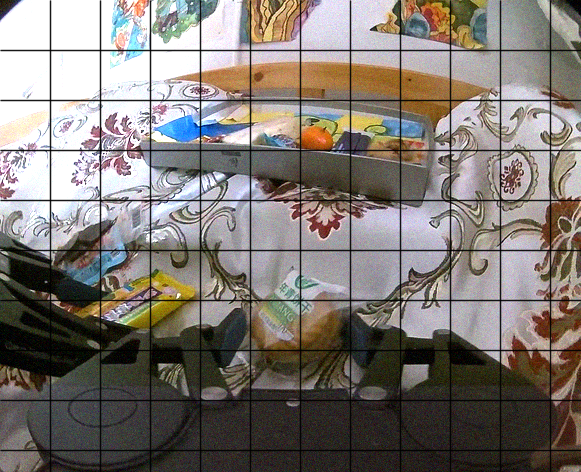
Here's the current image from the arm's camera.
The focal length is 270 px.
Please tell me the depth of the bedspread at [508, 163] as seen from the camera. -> 7.6 inches
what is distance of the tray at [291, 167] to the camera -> 9.3 inches
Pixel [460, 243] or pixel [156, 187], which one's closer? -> pixel [460, 243]
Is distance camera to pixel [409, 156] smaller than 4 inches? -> no
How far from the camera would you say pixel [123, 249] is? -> 8.5 inches
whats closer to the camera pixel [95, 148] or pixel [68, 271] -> pixel [68, 271]
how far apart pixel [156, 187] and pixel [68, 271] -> 6.3 inches
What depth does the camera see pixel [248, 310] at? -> 7.0 inches
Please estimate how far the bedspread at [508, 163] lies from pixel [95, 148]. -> 21.1 inches
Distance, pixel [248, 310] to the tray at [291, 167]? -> 5.1 inches
